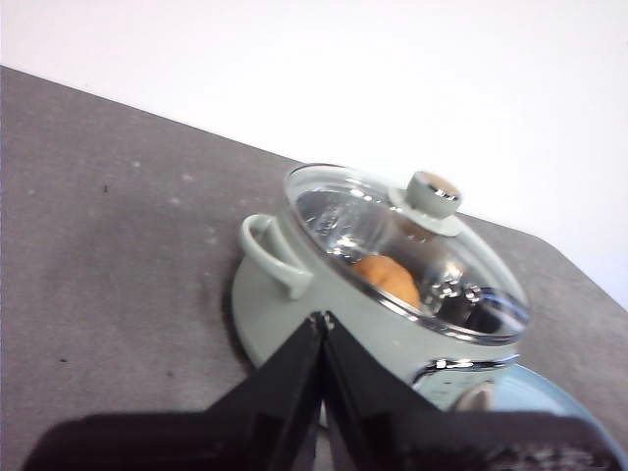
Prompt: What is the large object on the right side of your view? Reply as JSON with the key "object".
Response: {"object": "pot with a glass lid"}

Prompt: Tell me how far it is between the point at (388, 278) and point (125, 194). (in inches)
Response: 12.8

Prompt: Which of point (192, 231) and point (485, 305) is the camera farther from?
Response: point (192, 231)

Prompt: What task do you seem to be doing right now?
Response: Possibly reaching toward a lidded container

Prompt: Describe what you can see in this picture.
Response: A pale grey-green pot with a clear lid and a rounded orange-brown item inside sits on a grey surface, partly over something blue, with dark gripper fingers in the foreground.

